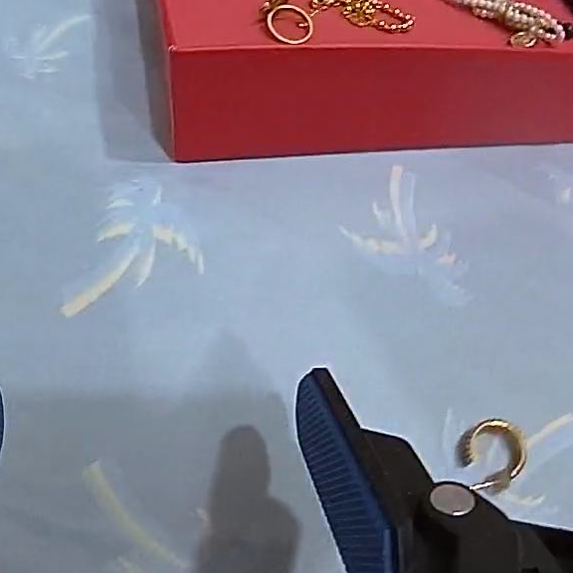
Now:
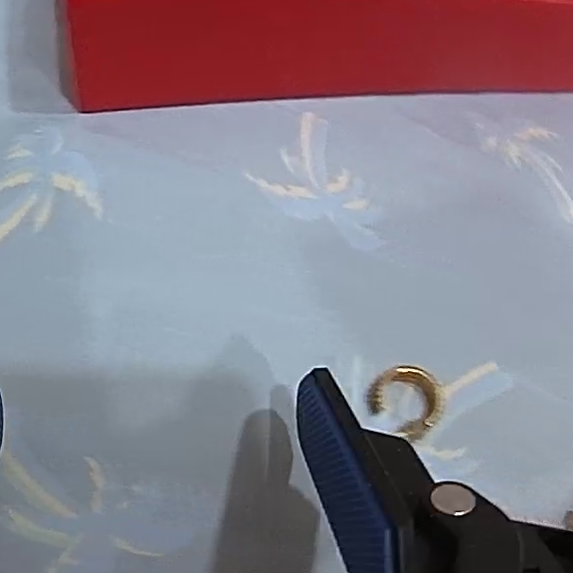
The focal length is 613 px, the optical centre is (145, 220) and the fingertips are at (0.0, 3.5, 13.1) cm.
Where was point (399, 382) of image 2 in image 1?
[486, 435]
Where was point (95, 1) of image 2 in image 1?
[195, 55]
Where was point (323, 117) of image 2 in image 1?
[411, 171]
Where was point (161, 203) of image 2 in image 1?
[260, 257]
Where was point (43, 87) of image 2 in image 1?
[135, 133]
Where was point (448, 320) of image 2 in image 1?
[530, 374]
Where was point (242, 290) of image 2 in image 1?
[341, 346]
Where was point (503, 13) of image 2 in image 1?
out of view
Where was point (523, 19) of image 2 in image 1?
out of view
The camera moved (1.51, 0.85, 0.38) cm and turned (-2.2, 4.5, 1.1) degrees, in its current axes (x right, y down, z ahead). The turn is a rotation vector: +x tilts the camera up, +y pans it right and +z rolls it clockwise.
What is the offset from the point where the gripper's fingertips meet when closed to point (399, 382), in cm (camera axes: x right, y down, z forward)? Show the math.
In image 1: (486, 435)
Lens distortion: too large to triangulate
Depth ≈ 13.7 cm
Right of the camera ≈ 6.2 cm
Down from the camera ≈ 4.0 cm
From the fingertips = (right, down, depth) - fingertips = (6.2, 4.0, 13.7) - (0.0, 3.5, 13.1) = (6.2, 0.5, 0.6) cm
Would closing now pinch that exact spot? no
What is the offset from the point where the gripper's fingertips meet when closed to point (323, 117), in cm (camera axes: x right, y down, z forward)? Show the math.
In image 1: (411, 171)
Lens distortion: too large to triangulate
Depth ≈ 20.2 cm
Right of the camera ≈ 6.1 cm
Down from the camera ≈ -3.5 cm
From the fingertips = (right, down, depth) - fingertips = (6.1, -3.5, 20.2) - (0.0, 3.5, 13.1) = (6.1, -7.0, 7.1) cm
Would closing now pinch that exact spot? no
